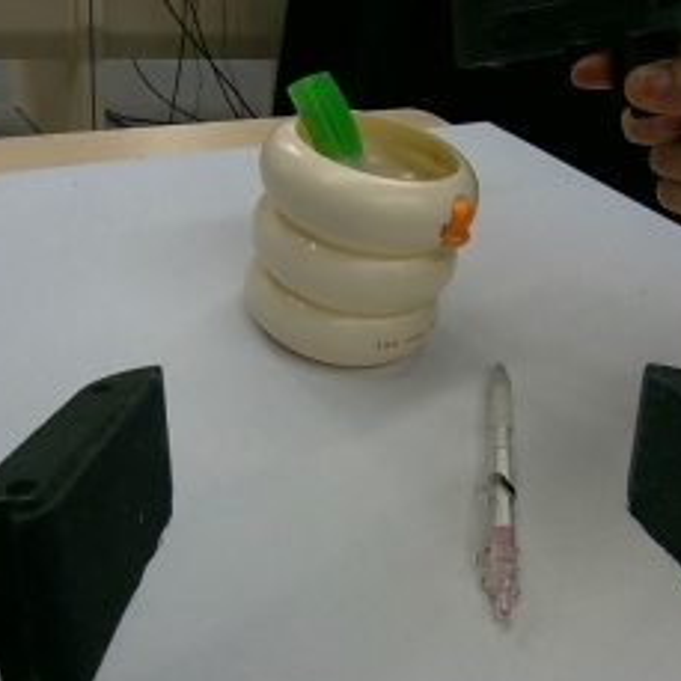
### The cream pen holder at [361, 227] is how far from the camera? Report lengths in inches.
10.5 inches

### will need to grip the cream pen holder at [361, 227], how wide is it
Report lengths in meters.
0.095 meters

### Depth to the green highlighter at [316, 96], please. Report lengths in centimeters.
28.9 centimeters

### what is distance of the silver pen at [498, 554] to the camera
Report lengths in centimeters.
24.3 centimeters

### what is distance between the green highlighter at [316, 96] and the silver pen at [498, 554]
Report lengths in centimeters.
21.0 centimeters

